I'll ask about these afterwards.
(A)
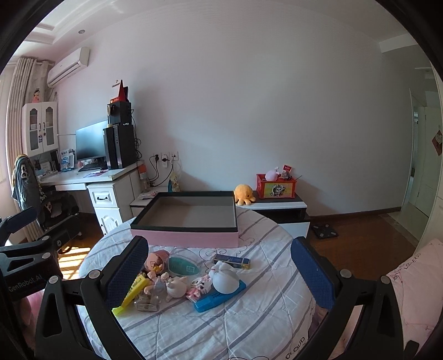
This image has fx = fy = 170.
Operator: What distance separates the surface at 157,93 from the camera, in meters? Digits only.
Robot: 1.35
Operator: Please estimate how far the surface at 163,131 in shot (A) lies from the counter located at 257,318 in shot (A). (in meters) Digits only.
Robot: 1.57
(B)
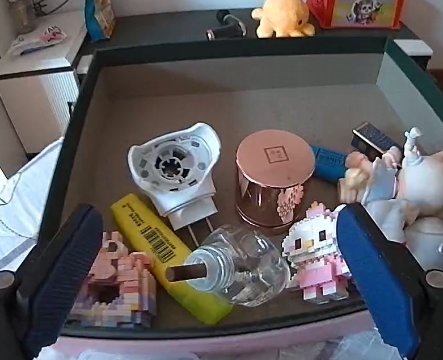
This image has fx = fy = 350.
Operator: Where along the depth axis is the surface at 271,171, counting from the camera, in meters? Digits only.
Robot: 0.19
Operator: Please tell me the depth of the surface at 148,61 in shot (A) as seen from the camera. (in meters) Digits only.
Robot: 1.23
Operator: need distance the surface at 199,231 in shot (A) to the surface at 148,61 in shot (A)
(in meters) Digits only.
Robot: 1.73
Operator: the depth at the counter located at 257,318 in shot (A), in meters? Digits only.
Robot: 0.21
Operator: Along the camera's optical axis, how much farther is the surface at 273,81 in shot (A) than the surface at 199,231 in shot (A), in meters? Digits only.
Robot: 0.89
